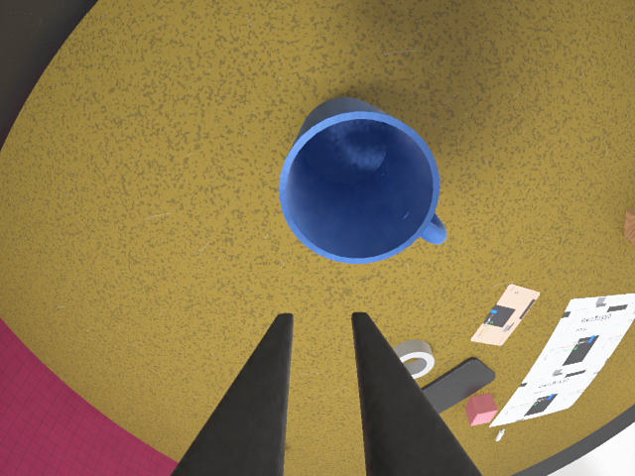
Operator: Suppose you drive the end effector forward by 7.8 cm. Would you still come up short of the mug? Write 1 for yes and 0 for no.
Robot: 1
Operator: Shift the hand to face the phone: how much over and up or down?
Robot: 18.4 cm to the right / 27.4 cm down
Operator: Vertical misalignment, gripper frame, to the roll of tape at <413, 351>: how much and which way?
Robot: 18.9 cm down
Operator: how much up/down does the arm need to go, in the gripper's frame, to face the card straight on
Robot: 16.1 cm down
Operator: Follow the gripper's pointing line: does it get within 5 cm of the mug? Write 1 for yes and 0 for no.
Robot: 1
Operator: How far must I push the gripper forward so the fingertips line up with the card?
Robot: roughly 16.4 cm
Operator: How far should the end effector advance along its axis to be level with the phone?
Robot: roughly 15.7 cm
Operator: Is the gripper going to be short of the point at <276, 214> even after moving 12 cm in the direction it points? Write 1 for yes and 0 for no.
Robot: 1
